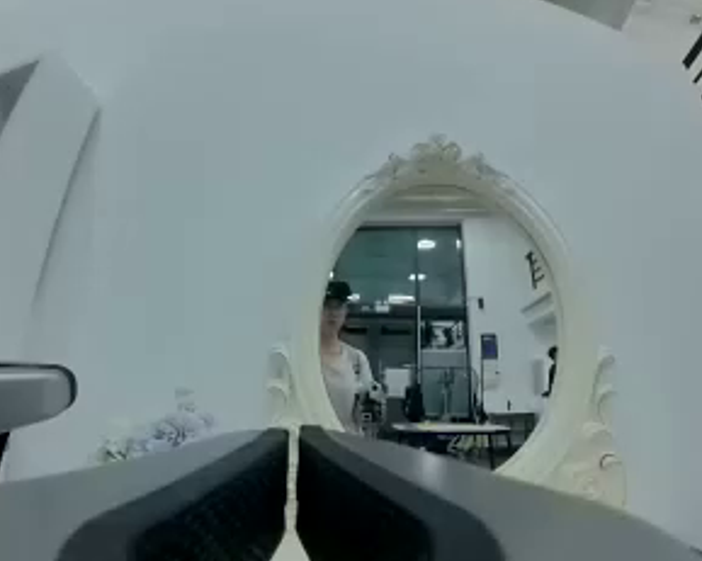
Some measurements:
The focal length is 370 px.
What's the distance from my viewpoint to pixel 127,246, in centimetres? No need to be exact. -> 73 cm
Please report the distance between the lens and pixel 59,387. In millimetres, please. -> 150 mm
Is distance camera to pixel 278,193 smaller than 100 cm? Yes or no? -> Yes
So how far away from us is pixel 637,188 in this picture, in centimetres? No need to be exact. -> 65 cm
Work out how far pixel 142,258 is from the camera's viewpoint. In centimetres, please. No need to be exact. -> 72 cm
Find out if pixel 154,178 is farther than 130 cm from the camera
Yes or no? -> No
